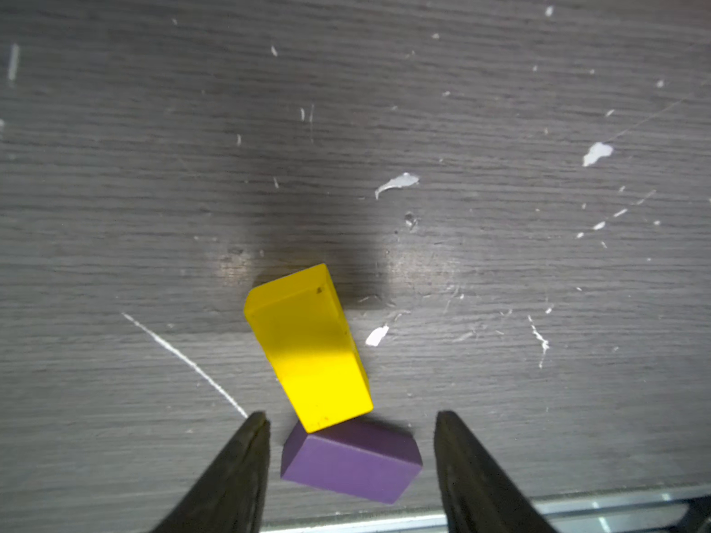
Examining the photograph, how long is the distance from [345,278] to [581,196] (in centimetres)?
9.4

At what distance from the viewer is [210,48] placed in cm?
8.3

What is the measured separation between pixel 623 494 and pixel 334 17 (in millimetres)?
303

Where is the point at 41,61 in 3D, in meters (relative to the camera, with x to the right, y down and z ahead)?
(-0.085, -0.052, 0.078)

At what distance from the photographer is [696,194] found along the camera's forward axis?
12.6 cm

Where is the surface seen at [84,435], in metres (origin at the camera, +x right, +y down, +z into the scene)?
(-0.116, 0.068, 0.129)

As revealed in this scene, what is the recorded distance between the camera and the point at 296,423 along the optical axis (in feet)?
0.466

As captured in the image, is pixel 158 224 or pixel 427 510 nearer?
pixel 158 224

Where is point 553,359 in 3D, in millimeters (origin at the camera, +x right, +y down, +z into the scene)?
(95, 42, 152)

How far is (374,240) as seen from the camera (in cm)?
11.3

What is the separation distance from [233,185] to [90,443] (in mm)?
127

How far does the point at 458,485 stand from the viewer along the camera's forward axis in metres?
0.080

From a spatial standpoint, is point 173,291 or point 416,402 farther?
point 416,402

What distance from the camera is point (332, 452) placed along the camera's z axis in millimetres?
133

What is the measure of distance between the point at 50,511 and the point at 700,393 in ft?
1.125

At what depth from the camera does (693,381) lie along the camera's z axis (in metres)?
0.174

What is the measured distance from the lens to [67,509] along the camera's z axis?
0.472 feet

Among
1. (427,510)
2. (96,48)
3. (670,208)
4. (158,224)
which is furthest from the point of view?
(427,510)

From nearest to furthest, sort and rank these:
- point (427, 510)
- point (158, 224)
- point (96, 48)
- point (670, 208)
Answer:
point (96, 48) → point (158, 224) → point (670, 208) → point (427, 510)

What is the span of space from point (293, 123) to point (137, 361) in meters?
0.104

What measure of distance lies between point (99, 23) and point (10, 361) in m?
0.116

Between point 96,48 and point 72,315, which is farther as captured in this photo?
point 72,315

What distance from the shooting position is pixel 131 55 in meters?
0.081
